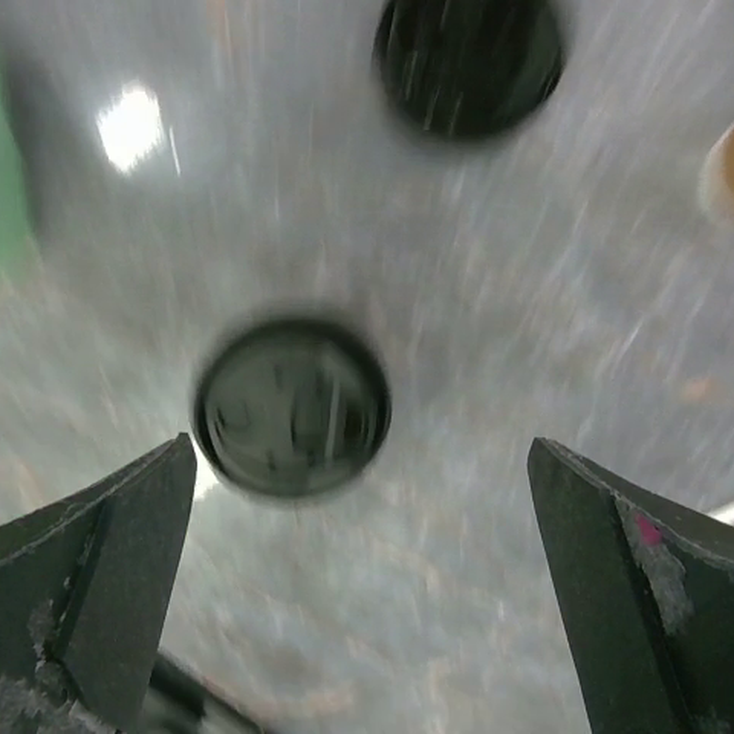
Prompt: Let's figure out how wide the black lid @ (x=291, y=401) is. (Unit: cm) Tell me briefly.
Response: Width-wise, the black lid @ (x=291, y=401) comes in at 8.3 cm.

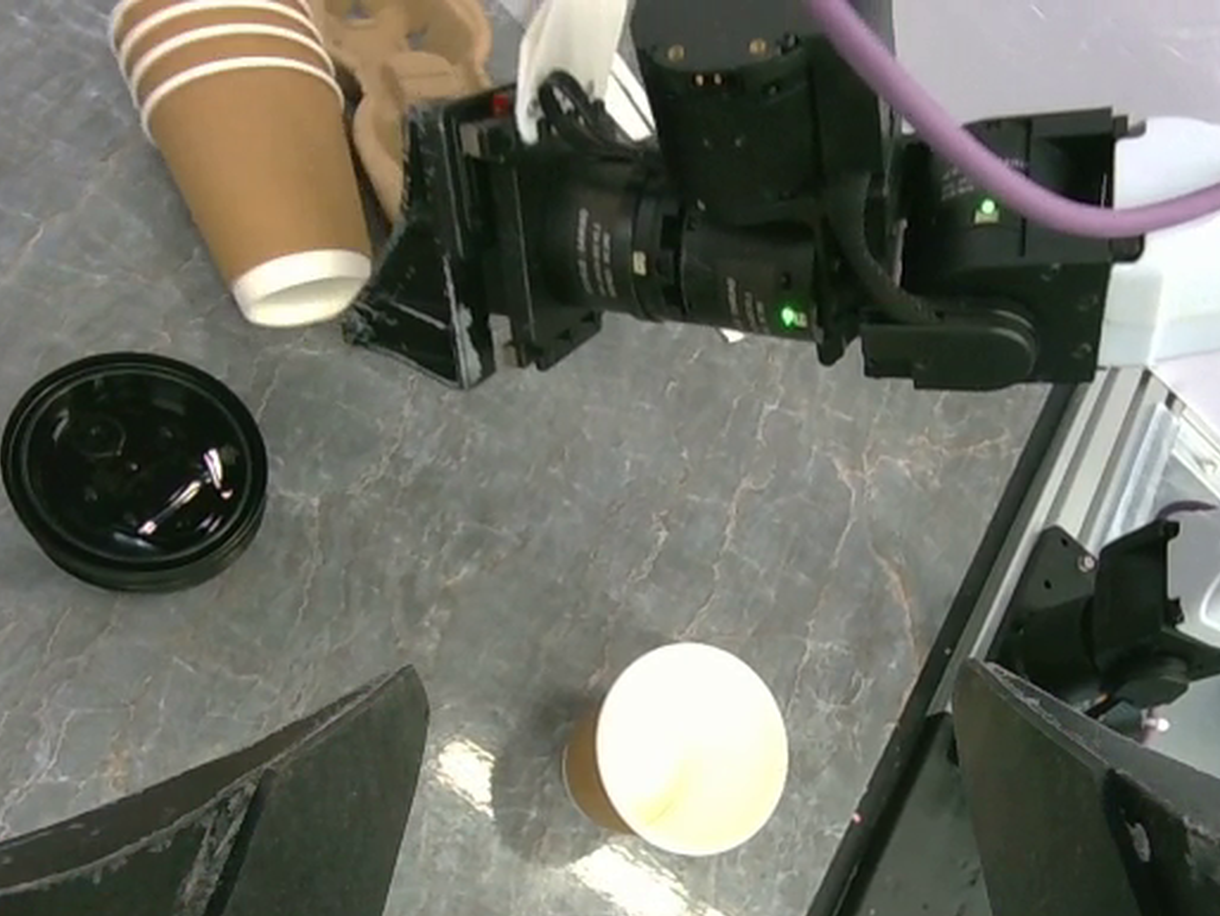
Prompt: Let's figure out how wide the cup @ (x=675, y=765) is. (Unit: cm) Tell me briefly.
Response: Width-wise, the cup @ (x=675, y=765) comes in at 8.7 cm.

